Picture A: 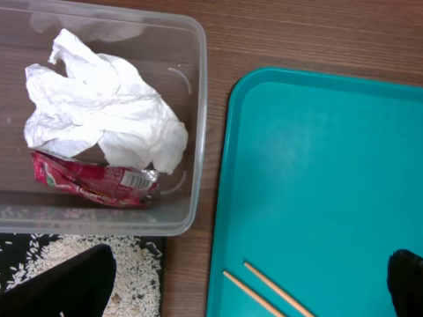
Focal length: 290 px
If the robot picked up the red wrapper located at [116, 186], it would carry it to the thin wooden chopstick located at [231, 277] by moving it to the right in the frame.
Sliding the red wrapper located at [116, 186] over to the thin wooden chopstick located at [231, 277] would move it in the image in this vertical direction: down.
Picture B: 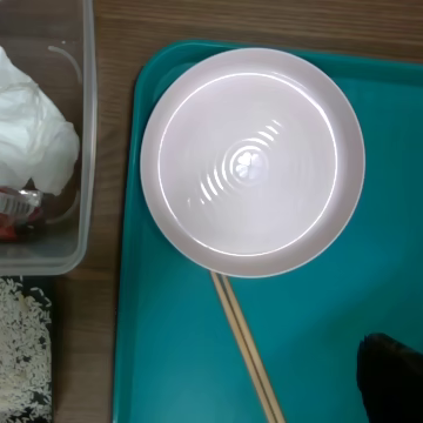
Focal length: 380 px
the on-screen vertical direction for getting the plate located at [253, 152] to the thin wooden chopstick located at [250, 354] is down
